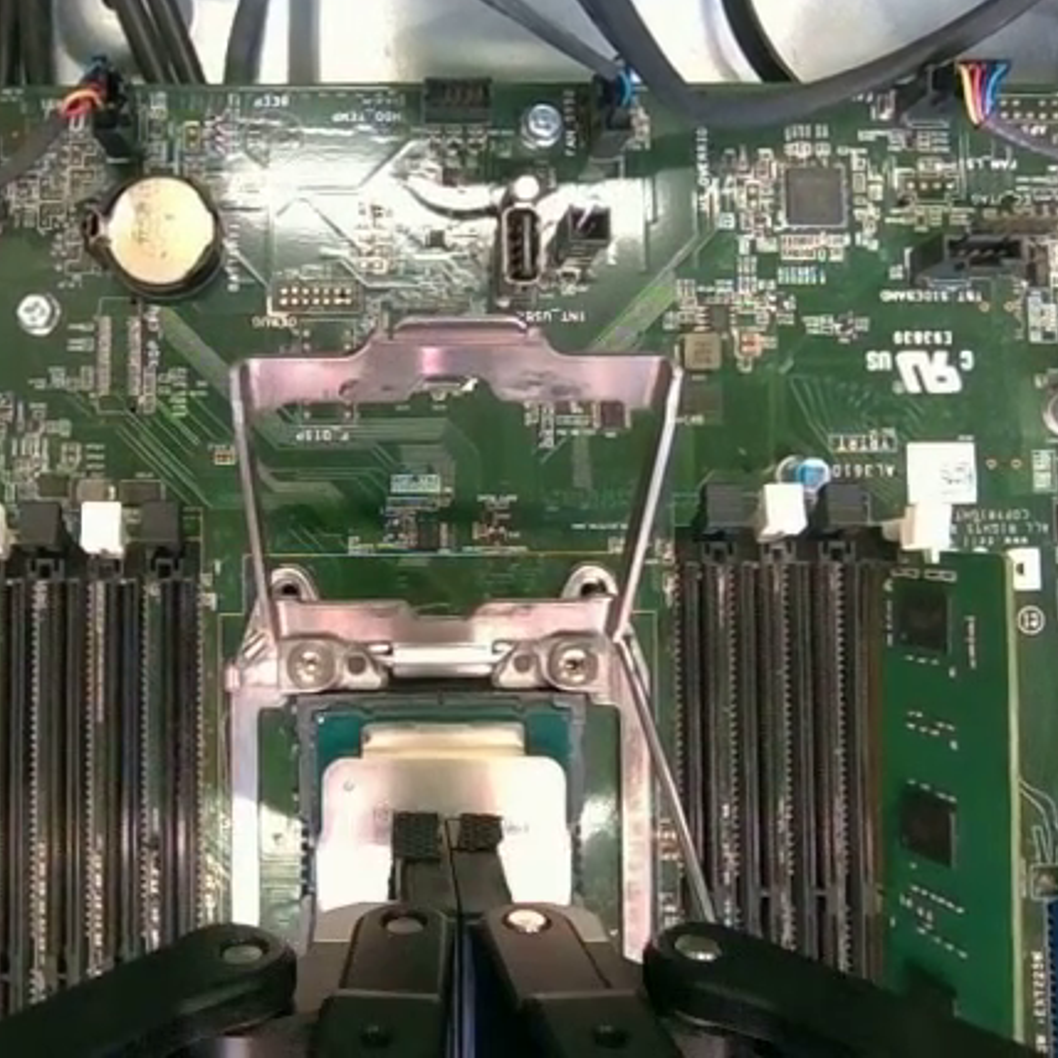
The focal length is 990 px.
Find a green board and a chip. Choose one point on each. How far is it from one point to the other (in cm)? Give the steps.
Green board: at (770, 255), depth ≈ 18.4 cm
Chip: at (812, 186), depth ≈ 18.5 cm
Difference in the image plane ≈ 1.6 cm
Depth difference = 18.5 − 18.4 = 0.1 cm
Straight-line distance = √(difference in the image plane² + depth difference²) = √(1.6² + 0.1²) = 1.6 cm
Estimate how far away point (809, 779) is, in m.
0.176
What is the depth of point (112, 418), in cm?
18.2
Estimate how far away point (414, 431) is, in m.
0.182
